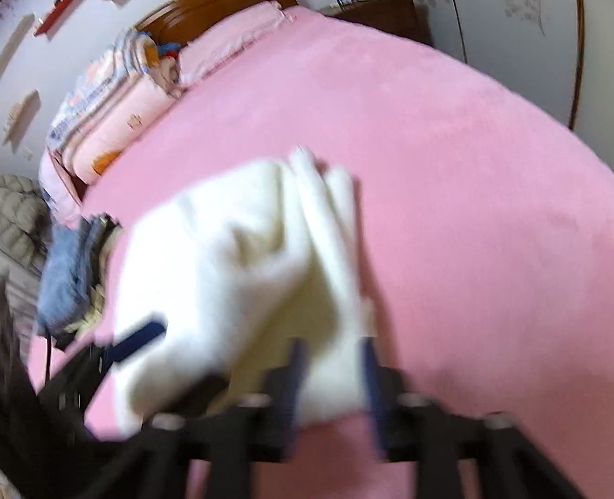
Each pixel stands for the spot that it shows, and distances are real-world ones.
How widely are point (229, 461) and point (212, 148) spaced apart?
0.590 metres

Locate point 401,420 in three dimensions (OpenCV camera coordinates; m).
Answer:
(0.027, 0.050, 0.068)

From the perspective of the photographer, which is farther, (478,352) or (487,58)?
(487,58)

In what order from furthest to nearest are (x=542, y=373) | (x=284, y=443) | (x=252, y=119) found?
1. (x=252, y=119)
2. (x=542, y=373)
3. (x=284, y=443)

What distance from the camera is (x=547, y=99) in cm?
70.6

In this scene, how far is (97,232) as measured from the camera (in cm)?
52.6

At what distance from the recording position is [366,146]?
0.331 m

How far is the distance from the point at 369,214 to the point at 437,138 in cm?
13.3

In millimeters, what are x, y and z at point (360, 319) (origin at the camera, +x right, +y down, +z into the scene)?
(39, 51, 200)

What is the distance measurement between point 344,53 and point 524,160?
50.8 cm

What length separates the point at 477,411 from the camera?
14.0 centimetres

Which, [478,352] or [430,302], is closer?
[478,352]

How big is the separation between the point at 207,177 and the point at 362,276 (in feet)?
1.225

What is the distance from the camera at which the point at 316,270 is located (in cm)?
23.0

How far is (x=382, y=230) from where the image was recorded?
0.826 feet

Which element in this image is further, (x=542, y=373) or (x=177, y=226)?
(x=177, y=226)

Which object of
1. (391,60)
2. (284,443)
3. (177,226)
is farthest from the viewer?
(391,60)

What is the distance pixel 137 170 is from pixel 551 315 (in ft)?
3.360

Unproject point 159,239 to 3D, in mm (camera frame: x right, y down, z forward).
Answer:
(-183, -15, 316)

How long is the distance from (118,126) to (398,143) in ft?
4.067

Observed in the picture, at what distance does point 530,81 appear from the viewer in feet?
2.430

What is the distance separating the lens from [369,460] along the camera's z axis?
6.07 inches

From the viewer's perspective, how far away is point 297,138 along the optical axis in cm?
41.3
